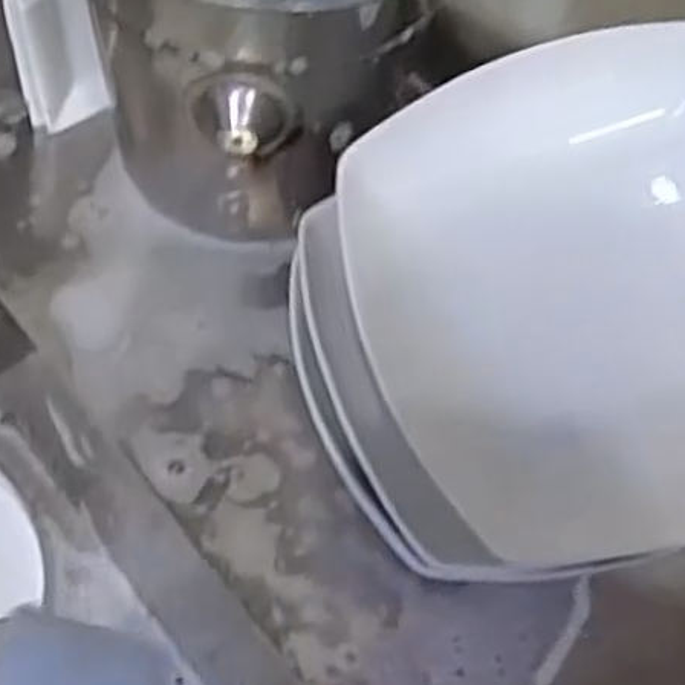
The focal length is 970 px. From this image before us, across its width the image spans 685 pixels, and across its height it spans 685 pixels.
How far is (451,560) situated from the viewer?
0.417m

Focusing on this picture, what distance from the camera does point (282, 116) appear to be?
18.98 inches

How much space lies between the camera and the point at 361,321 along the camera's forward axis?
42.1cm

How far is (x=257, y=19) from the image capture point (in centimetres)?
47.8

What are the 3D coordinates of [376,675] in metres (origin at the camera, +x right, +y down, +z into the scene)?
(0.015, 0.155, 0.462)

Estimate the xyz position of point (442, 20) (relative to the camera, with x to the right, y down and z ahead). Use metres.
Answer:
(0.066, -0.214, 0.642)

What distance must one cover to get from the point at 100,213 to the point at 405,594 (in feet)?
0.958

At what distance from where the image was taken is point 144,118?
0.542 metres

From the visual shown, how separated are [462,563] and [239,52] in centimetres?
27.0

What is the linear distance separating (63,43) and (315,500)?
0.322 m

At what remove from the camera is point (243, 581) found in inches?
18.80

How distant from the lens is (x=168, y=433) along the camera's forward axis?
51.2cm

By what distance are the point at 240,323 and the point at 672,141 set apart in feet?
0.832

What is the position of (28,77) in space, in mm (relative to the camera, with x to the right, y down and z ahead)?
(-194, -164, 579)

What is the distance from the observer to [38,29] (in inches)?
22.10

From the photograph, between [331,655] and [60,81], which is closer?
[331,655]

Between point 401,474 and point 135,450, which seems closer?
point 401,474

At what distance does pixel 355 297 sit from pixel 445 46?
0.296 meters

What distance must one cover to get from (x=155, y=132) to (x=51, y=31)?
0.323 feet

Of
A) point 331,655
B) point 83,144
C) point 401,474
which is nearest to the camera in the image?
point 401,474

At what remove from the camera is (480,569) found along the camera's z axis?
1.353ft

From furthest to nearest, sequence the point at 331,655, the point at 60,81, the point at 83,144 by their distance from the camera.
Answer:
the point at 83,144 > the point at 60,81 > the point at 331,655

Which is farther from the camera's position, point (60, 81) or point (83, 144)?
point (83, 144)
